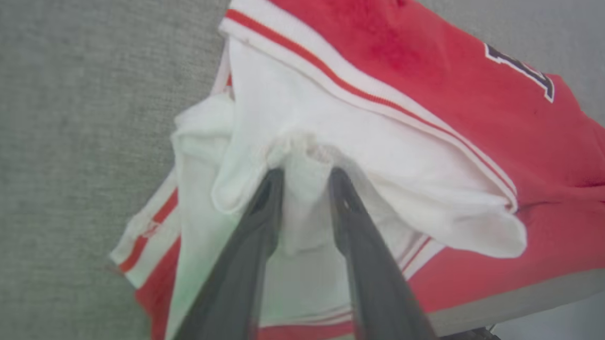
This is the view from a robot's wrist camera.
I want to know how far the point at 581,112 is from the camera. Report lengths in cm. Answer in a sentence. The point at 581,112 is at a depth of 18.5 cm.
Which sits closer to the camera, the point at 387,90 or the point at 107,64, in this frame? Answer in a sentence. Of the point at 387,90 and the point at 107,64, the shallower in depth is the point at 107,64.
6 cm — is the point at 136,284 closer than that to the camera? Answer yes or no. no
